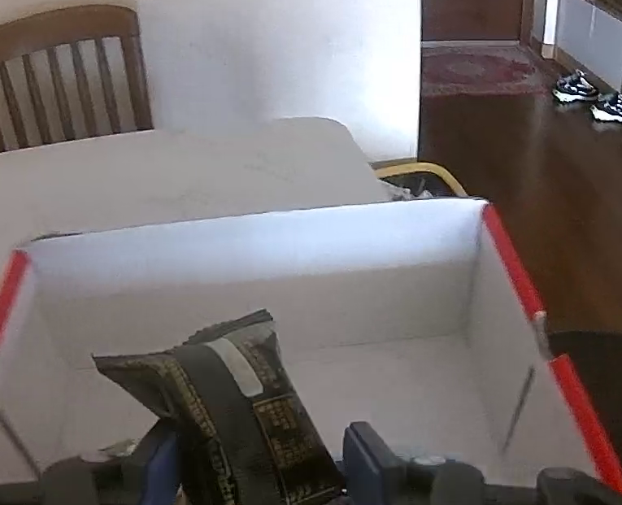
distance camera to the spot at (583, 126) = 90.8 in.
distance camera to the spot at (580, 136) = 88.6 in.
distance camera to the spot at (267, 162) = 23.8 in.
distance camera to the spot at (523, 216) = 72.0 in.
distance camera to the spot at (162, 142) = 25.8 in.
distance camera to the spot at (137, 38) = 45.5 in.
